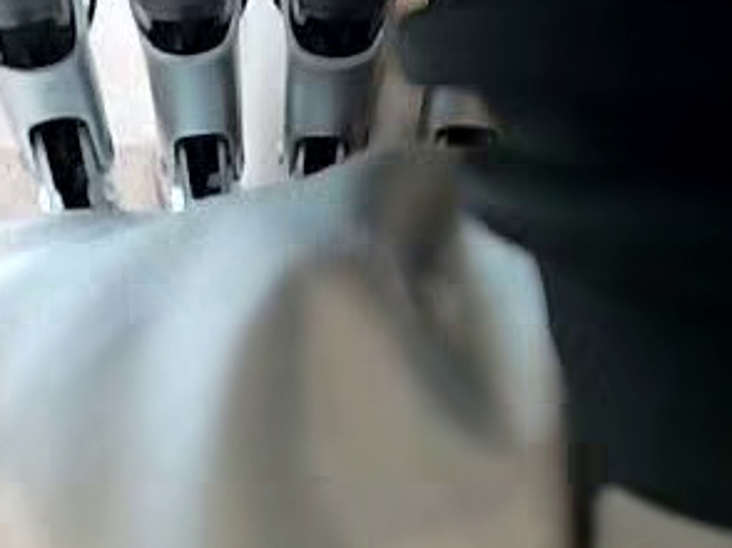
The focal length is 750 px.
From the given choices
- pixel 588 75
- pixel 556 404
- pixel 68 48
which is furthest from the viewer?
pixel 68 48

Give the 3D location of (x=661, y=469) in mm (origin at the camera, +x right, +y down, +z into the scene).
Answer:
(26, 17, 72)

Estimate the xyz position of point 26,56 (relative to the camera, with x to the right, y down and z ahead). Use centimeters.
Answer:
(-5.8, -3.8, 12.3)

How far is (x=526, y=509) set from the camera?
8.9 centimetres

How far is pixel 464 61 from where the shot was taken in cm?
6.4

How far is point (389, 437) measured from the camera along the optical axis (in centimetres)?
9.6

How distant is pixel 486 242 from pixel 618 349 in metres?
0.032

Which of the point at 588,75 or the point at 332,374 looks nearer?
the point at 588,75

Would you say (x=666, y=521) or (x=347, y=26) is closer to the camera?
(x=666, y=521)

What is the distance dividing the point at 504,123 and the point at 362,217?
0.131 ft

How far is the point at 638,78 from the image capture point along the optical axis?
0.058m

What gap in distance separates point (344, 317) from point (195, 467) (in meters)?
0.027

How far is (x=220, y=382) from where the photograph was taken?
0.098m

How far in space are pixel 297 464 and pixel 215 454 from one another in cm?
1.1

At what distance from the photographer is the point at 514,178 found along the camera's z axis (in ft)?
0.220

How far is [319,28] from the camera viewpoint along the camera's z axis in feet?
0.430

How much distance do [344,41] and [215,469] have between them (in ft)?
0.253

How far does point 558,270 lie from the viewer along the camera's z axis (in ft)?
0.224

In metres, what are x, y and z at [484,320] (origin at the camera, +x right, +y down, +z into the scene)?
(0.014, 0.006, 0.096)

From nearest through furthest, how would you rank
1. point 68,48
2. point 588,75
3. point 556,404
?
point 588,75
point 556,404
point 68,48

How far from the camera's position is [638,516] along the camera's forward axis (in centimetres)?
7.4

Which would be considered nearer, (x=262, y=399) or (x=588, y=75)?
(x=588, y=75)
